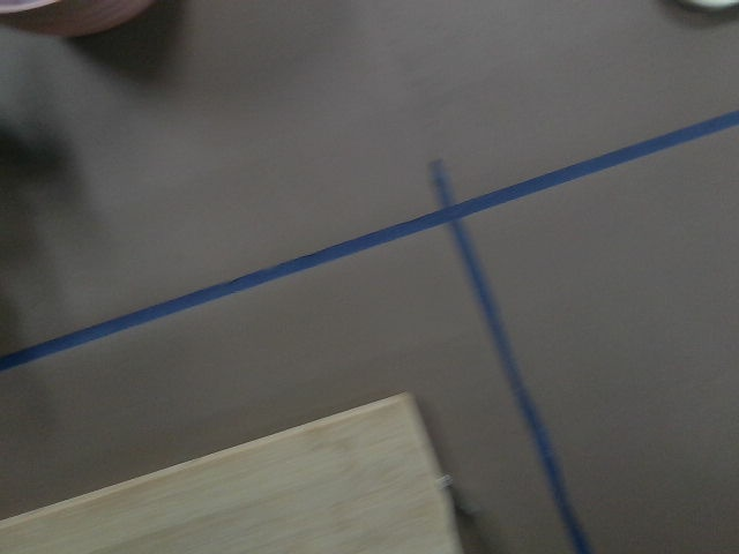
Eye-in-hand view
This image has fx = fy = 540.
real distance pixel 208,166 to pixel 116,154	6.7cm
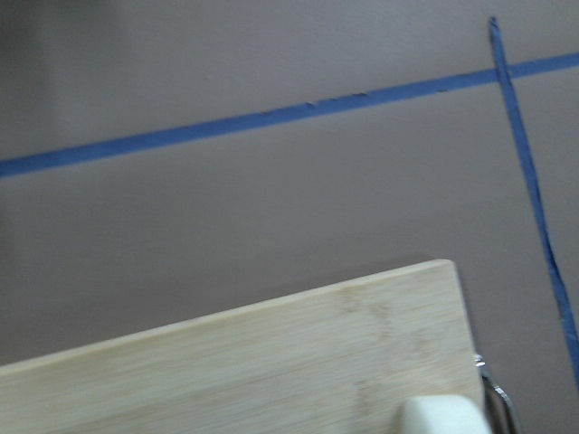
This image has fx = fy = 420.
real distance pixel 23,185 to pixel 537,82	33.3cm
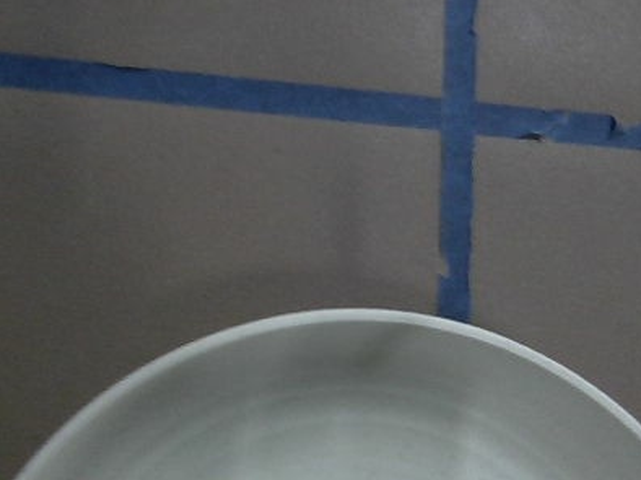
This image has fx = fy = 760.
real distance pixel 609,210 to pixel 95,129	14.9cm
